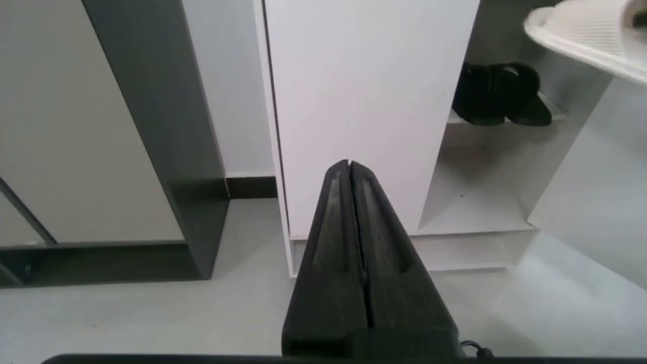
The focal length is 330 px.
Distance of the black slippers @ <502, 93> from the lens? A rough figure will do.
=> 55 cm.
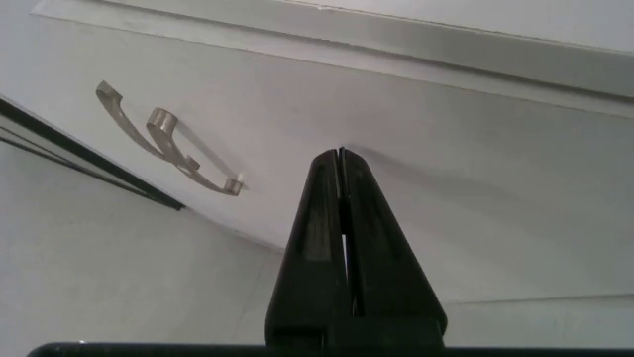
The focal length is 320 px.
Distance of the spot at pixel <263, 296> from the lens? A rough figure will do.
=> 81 cm.
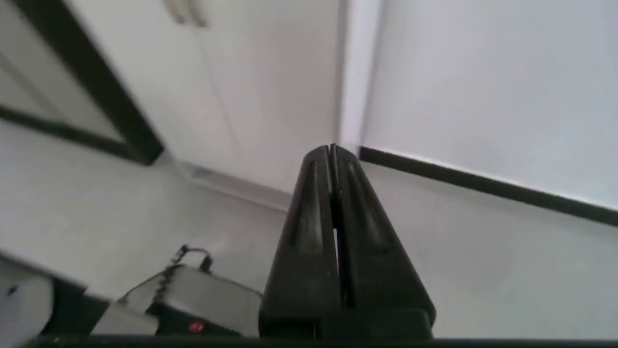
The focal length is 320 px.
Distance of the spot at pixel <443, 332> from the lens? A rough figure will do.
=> 79 cm.
